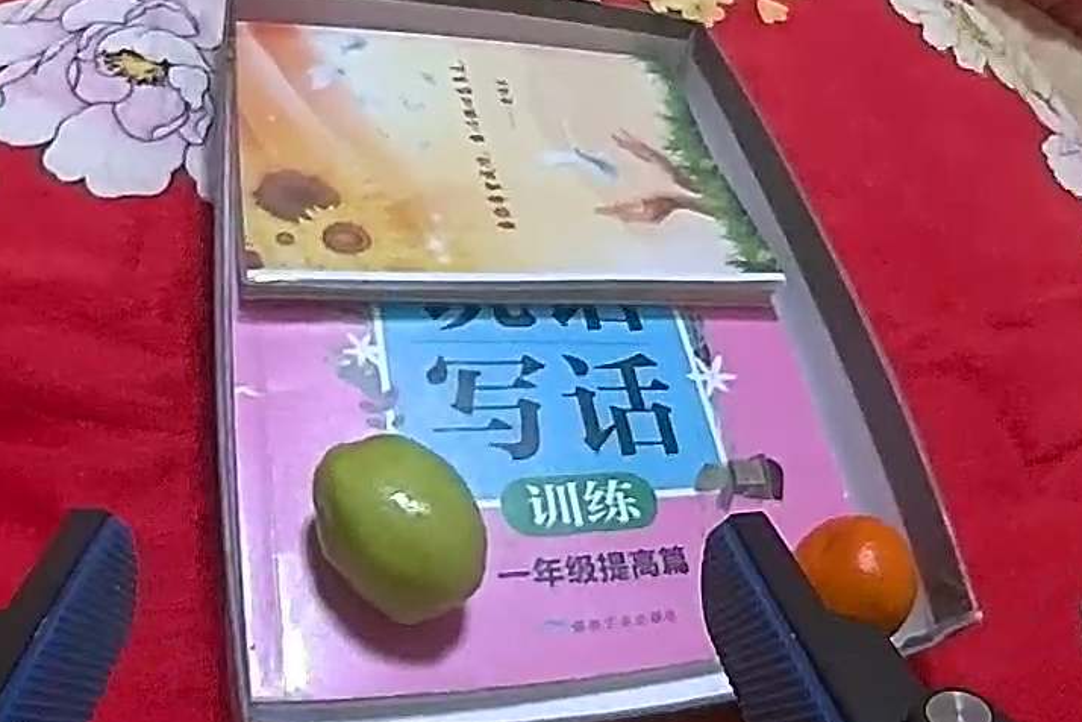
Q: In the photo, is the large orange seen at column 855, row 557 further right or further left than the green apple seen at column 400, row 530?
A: right
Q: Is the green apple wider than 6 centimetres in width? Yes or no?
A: no
